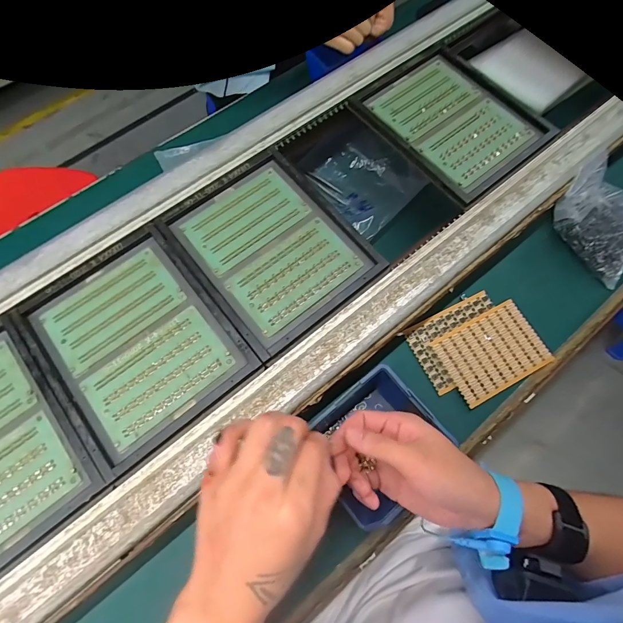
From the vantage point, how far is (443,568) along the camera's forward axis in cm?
37.5

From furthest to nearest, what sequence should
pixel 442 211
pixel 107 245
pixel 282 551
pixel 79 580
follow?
pixel 442 211 → pixel 107 245 → pixel 79 580 → pixel 282 551

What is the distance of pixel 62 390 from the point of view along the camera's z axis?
37.2 cm

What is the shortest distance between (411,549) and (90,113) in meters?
1.641

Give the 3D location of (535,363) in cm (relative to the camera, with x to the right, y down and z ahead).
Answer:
(26.6, 6.1, 43.5)

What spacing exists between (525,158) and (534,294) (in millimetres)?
206

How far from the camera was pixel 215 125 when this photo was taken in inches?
24.78

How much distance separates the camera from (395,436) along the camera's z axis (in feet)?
1.030

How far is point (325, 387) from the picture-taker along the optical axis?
1.237ft

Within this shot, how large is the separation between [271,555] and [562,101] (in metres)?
0.780

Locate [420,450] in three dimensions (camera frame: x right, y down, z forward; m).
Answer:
(0.086, 0.109, 0.288)

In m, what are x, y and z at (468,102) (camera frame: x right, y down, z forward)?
(0.210, -0.279, 0.490)

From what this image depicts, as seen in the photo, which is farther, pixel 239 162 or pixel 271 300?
pixel 239 162

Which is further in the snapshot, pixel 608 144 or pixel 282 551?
pixel 608 144

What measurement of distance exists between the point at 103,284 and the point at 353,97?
1.314 ft

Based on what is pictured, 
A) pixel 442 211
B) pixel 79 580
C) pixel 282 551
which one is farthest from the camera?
pixel 442 211

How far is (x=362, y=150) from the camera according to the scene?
0.584 meters

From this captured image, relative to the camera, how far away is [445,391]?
1.406 feet

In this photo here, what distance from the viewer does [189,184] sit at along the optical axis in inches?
17.74

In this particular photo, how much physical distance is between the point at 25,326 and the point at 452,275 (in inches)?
18.46

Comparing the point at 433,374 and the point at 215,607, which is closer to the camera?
the point at 215,607

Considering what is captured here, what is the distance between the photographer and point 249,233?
44.0cm

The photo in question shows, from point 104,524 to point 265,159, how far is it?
0.427 meters
